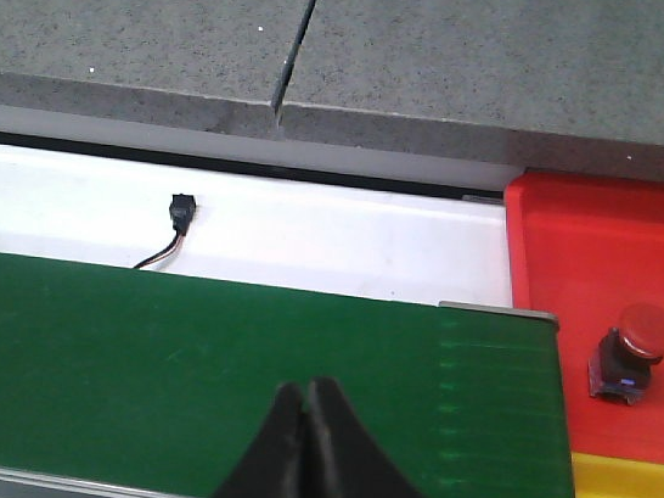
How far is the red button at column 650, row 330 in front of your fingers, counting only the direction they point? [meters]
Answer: Around 0.234 meters forward.
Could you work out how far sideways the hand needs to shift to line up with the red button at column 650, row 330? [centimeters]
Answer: 21.5 centimeters right, roughly.
